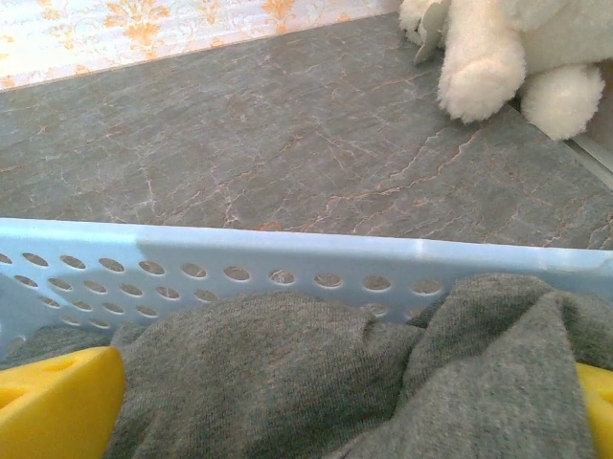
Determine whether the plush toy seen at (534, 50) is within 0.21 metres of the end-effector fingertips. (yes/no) No.
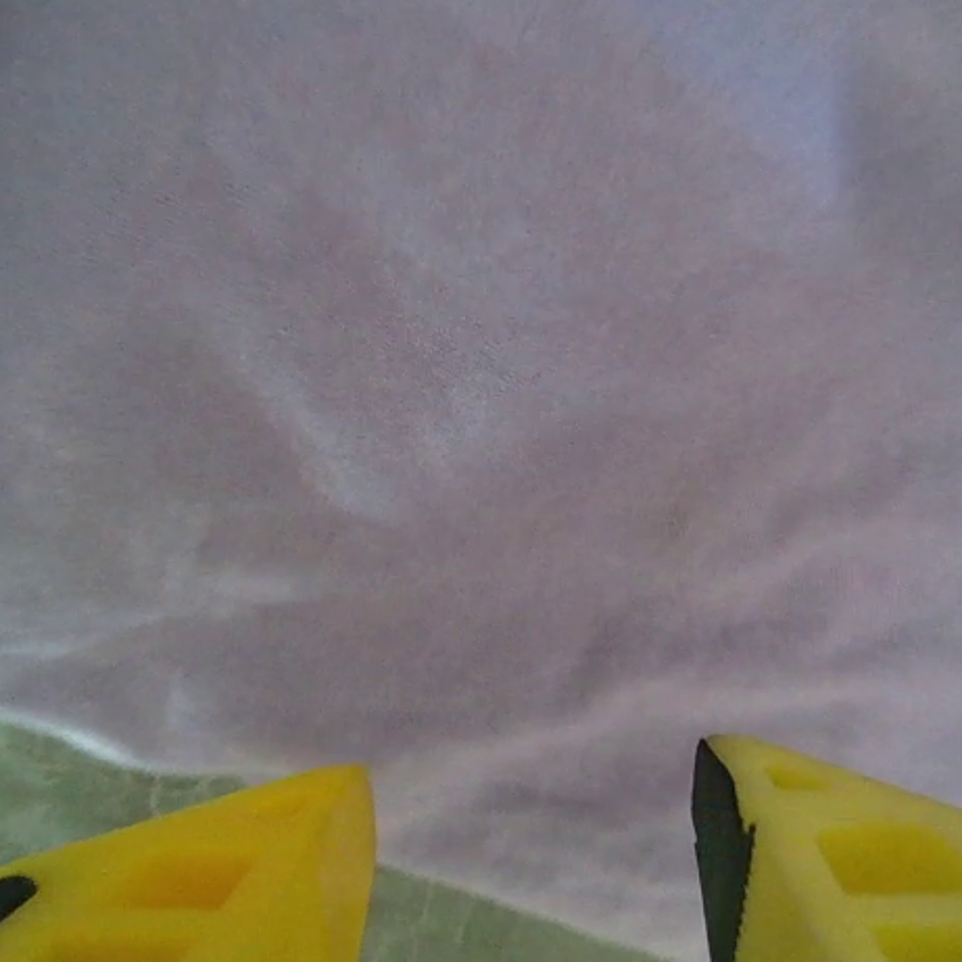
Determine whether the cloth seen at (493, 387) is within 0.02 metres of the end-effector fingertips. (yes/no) No.
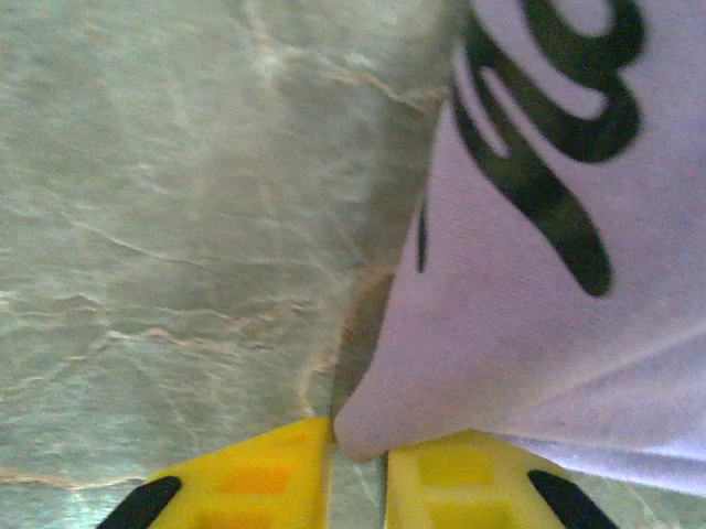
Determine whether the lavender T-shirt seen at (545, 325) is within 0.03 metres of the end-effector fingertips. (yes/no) No.
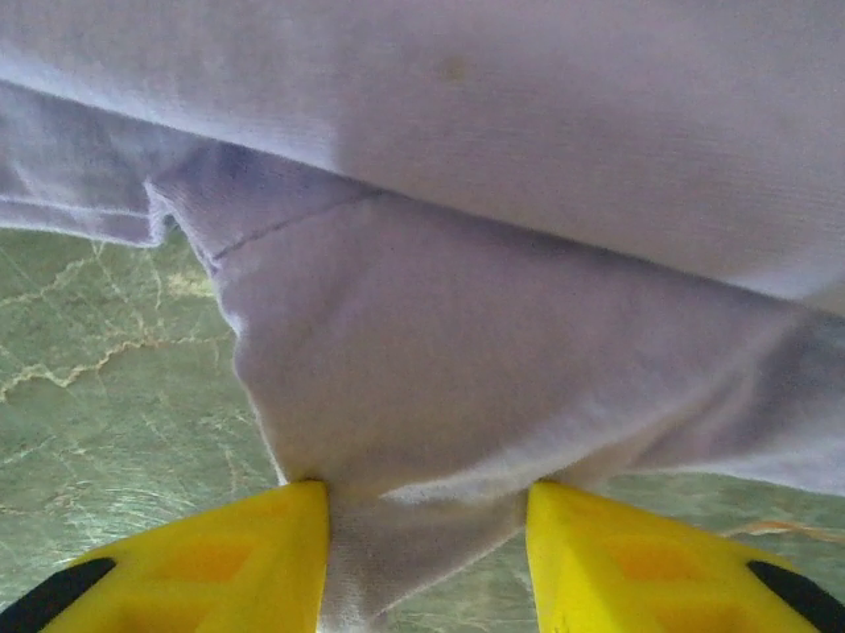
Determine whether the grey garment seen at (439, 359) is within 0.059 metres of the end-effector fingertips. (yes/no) Yes.
